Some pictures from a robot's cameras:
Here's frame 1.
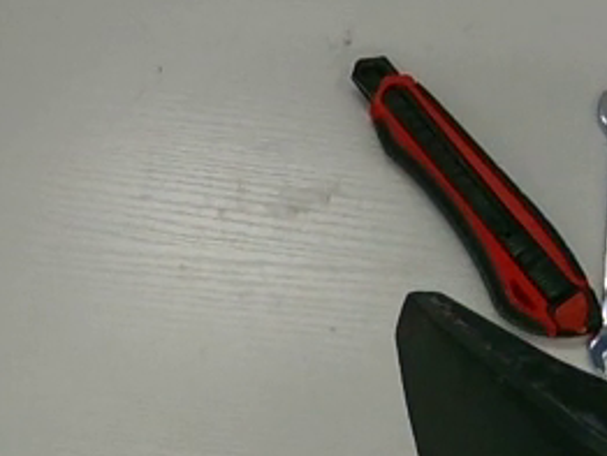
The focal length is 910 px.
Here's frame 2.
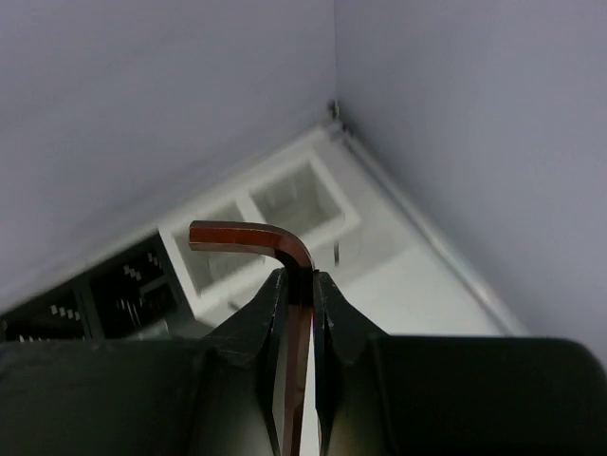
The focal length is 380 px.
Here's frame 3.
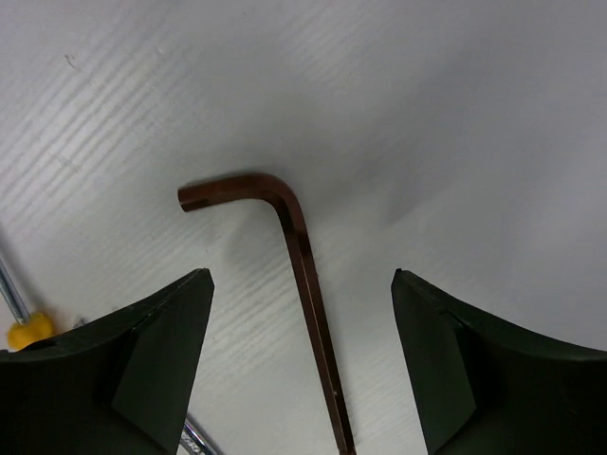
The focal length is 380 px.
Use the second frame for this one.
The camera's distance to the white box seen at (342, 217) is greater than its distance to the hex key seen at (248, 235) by 243 mm.
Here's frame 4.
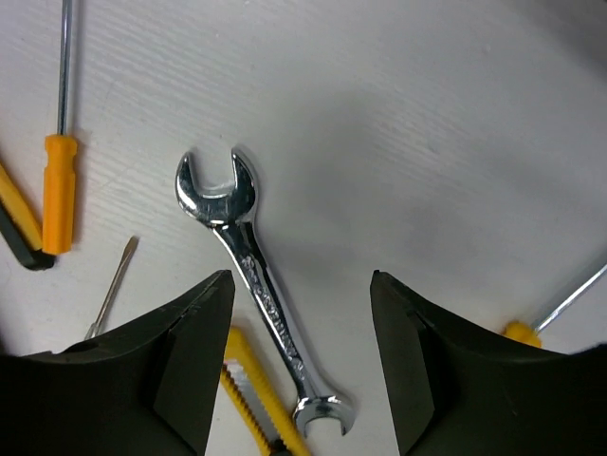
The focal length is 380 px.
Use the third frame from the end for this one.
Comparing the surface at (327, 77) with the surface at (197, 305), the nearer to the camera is the surface at (197, 305).
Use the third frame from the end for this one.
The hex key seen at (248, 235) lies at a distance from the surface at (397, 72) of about 361 mm.
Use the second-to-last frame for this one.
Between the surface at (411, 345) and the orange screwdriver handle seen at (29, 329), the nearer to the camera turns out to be the surface at (411, 345).
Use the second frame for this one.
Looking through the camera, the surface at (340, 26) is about 477 mm away.
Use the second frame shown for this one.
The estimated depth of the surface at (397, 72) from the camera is 421 mm.
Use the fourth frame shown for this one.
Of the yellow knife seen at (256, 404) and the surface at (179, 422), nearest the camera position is the surface at (179, 422).
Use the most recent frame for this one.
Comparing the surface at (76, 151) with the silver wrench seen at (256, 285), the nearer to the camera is the surface at (76, 151).
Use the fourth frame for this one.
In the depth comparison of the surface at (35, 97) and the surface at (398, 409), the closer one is the surface at (398, 409).
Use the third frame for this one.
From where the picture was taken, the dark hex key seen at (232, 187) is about 153 mm away.
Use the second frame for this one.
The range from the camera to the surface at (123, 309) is 380 mm.
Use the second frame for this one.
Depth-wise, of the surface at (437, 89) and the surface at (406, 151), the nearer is the surface at (437, 89).
